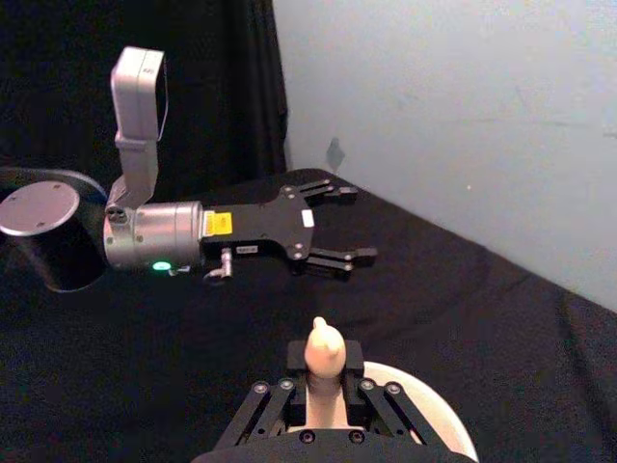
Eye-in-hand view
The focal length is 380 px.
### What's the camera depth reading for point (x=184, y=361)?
around 36.9 centimeters

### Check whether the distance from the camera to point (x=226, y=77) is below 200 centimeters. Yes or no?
yes

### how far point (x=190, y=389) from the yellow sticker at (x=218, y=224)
around 15.1 centimeters

